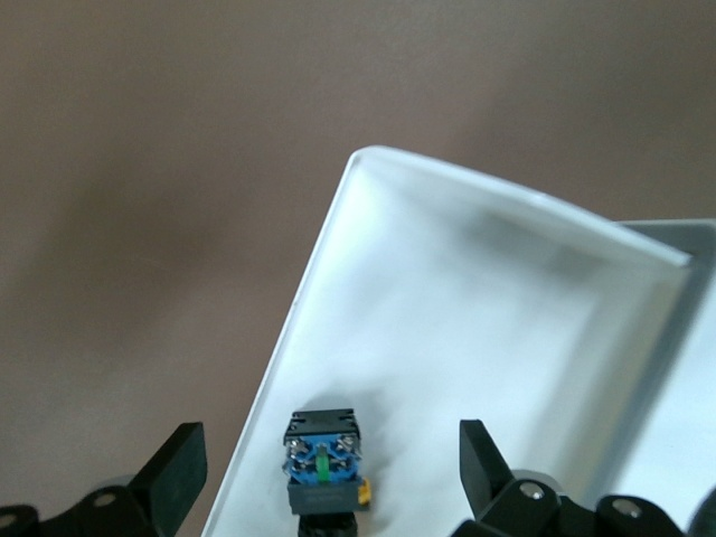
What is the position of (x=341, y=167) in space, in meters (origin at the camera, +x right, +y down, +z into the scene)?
(-0.018, -0.100, 0.420)

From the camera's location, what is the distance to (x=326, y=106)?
0.41 meters

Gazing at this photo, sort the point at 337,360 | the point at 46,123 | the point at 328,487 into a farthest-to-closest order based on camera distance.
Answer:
the point at 46,123
the point at 337,360
the point at 328,487

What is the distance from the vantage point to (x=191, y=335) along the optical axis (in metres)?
0.43

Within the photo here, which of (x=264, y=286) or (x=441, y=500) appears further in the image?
(x=264, y=286)

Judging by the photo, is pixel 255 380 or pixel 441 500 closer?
pixel 441 500

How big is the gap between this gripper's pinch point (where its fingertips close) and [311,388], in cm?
6.3

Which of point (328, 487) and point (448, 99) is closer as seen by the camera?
point (328, 487)

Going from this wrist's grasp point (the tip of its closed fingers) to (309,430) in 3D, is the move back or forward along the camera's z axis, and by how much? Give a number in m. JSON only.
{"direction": "forward", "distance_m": 0.040}

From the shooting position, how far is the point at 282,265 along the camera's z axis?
42.8 cm

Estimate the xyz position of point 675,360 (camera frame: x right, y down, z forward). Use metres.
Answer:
(0.151, 0.044, 0.206)

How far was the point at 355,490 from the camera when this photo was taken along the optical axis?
0.658ft

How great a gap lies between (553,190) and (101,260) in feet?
1.48

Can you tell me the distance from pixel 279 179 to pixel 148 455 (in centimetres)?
31.5

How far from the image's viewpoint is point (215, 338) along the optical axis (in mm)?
434

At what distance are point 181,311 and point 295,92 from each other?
24.1 cm

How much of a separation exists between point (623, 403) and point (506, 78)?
1.059 feet

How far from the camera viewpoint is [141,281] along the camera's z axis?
42.5cm

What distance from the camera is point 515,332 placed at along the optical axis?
22.9 centimetres

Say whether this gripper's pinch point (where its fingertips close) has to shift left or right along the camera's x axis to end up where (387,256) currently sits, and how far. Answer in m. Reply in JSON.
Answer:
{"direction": "right", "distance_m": 0.024}

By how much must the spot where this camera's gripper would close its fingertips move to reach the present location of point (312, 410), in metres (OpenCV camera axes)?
(-0.014, 0.014, 0.063)

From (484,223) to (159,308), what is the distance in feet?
1.12

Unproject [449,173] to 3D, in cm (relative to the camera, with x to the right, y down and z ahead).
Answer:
(3.5, -3.8, 17.3)

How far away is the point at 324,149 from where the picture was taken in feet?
1.37

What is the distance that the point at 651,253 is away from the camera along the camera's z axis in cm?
20.9

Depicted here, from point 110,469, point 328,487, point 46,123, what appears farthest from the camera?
point 110,469

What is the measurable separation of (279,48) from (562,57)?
10.73 inches
